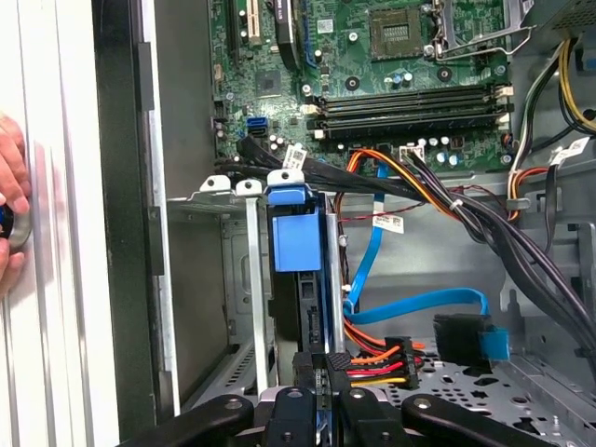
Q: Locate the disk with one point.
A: (300, 288)
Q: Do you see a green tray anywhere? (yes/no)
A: no
